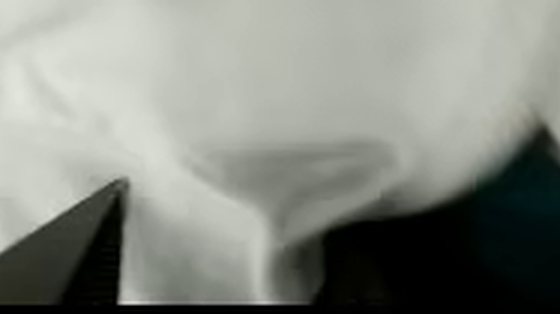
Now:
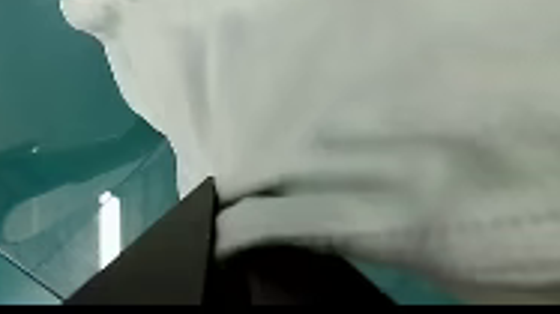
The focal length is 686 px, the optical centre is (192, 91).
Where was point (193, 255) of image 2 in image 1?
on the gripper
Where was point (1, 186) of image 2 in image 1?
out of view
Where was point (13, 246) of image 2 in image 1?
out of view
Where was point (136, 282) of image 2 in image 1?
on the gripper
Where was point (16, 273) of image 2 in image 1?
out of view
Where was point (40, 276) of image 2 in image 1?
out of view
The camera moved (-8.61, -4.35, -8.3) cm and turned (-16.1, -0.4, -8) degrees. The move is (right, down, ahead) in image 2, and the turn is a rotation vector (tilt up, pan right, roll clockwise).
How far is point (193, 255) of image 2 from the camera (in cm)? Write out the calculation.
In image 1: it moves with the camera, so can't triangulate
Depth ≈ 12.4 cm
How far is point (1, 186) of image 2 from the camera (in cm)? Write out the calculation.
In image 1: out of view, so can't triangulate
Depth ≈ 52.6 cm
